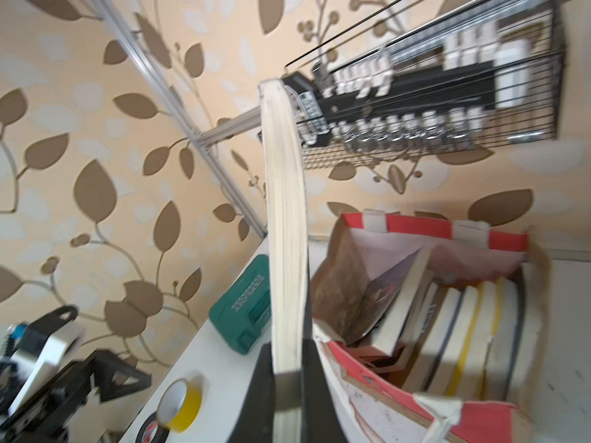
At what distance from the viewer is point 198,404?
0.60 metres

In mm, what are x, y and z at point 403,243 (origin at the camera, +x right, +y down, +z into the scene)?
(170, 31, 404)

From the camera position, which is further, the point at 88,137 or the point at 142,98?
the point at 142,98

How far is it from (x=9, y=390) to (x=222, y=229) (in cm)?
69.3

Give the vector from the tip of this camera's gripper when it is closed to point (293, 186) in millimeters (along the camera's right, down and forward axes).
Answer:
(4, -59, -21)

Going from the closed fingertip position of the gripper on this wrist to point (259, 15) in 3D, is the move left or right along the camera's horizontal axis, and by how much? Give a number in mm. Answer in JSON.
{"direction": "left", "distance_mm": 68}

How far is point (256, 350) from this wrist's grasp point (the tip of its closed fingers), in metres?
0.62

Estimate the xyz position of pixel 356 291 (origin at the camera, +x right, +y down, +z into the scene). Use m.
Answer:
(0.118, 0.128, 0.496)

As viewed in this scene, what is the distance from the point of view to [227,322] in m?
0.69

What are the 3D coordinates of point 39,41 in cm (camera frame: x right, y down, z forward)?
(-63.6, -41.6, 57.0)

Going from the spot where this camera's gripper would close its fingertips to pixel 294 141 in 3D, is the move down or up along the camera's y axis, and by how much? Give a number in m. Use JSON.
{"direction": "up", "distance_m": 0.072}

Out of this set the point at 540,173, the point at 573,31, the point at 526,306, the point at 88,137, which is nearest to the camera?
the point at 526,306

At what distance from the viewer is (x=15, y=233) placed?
547 mm

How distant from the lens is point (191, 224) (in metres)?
0.86

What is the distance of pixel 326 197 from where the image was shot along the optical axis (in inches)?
28.86

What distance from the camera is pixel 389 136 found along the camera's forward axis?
347 mm

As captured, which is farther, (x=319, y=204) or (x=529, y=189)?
(x=319, y=204)

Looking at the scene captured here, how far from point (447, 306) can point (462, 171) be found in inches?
10.72

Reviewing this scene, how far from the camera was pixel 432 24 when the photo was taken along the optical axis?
0.35m

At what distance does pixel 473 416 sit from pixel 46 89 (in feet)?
3.21

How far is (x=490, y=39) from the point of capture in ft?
0.73

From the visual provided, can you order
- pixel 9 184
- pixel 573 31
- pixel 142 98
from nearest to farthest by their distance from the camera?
pixel 573 31 → pixel 9 184 → pixel 142 98

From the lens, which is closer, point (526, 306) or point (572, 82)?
point (526, 306)

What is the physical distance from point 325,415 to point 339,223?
379 millimetres

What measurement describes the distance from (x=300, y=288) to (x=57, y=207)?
80.7cm

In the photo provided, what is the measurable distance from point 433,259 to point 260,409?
1.293 ft

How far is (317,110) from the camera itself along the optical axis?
1.321 feet
